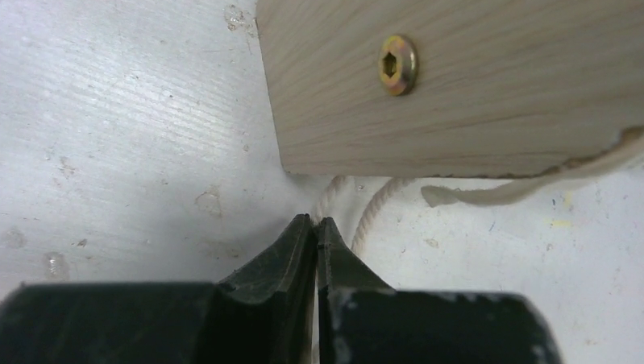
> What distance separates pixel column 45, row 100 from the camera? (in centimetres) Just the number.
12.7
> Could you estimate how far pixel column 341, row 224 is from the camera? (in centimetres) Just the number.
17.4
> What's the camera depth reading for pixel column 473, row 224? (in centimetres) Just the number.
20.8
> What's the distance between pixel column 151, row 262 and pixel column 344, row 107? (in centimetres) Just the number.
10.3
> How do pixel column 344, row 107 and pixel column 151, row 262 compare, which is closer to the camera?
pixel column 344, row 107
